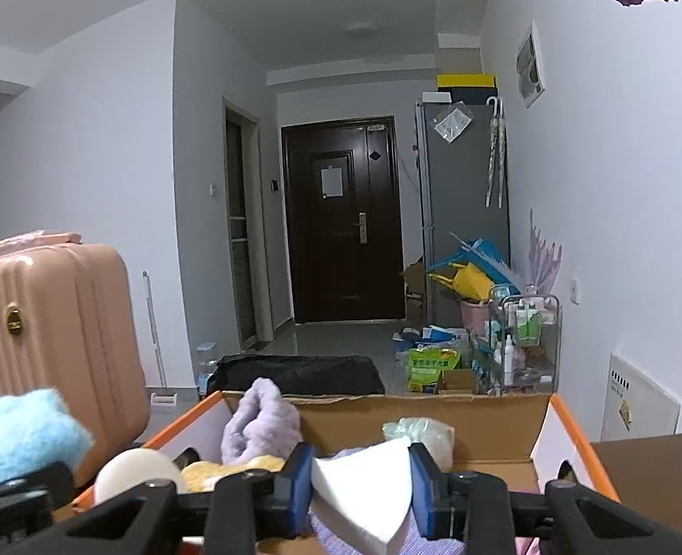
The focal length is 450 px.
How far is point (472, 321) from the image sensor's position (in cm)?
243.2

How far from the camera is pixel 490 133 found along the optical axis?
2.656 metres

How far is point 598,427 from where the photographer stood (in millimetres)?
1228

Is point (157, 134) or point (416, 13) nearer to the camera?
point (157, 134)

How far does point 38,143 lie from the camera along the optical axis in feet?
8.620

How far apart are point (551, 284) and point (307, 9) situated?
2659mm

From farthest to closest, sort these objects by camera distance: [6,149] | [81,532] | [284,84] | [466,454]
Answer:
[284,84] > [6,149] > [466,454] > [81,532]

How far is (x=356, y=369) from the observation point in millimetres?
1073

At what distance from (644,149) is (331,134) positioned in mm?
3868

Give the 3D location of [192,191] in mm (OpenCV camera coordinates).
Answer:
(-951, -577, 2777)

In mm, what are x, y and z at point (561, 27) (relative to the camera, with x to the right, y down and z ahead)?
(797, -979, 1363)

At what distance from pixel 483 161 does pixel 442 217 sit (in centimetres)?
45.7

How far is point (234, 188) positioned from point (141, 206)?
123.2 cm

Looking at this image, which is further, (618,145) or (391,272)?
(391,272)

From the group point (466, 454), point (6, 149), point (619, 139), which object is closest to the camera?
point (466, 454)

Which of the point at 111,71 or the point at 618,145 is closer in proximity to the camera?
the point at 618,145

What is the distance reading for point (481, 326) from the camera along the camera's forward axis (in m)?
2.289

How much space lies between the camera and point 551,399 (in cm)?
35.3

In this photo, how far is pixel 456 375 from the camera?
209.7 centimetres

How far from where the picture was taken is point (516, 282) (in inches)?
80.45

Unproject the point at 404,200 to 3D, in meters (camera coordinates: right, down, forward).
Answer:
(0.632, -0.783, 4.500)

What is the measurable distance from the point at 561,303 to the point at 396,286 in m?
2.935

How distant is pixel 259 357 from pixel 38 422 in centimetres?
107.0
